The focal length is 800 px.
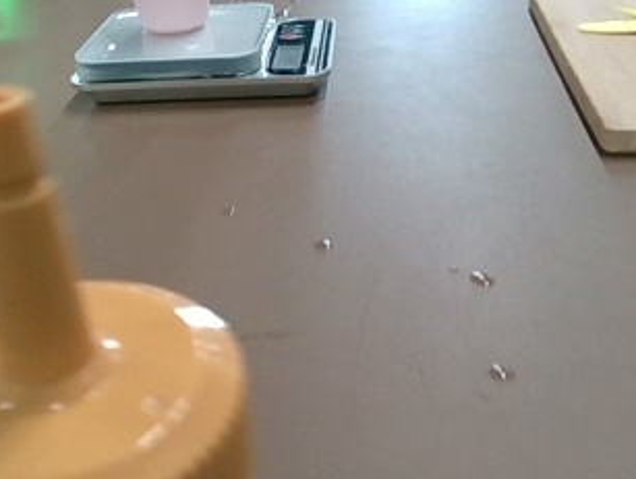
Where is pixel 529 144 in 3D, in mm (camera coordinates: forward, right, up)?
(525, 134, 60)

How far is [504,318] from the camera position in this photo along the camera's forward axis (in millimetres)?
372

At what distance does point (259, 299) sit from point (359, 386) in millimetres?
79

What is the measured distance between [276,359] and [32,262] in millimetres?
265

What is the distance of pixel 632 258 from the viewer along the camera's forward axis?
41.0cm

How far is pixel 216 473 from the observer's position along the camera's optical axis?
9.8 cm

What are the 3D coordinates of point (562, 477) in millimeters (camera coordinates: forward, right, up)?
(290, 87, -86)

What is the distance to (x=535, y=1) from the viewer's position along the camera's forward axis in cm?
74.0

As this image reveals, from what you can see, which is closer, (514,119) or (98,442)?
(98,442)

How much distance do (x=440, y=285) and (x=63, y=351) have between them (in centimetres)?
31.3

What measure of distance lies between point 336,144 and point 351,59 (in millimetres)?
169

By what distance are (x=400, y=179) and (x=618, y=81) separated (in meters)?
0.186

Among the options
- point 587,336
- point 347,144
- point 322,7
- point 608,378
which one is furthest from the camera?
point 322,7

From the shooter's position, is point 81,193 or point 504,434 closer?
point 504,434

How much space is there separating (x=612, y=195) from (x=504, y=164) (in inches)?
2.68

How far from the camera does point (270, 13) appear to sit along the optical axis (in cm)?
69.2

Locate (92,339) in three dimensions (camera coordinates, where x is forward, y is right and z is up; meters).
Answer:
(0.102, -0.029, -0.013)

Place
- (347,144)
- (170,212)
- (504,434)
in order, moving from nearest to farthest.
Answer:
(504,434)
(170,212)
(347,144)

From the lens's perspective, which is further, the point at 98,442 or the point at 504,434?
the point at 504,434

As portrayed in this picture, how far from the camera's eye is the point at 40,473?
0.088 meters

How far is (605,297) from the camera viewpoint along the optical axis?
15.10 inches

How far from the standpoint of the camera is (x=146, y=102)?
0.622m

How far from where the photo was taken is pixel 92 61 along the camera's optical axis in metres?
0.605
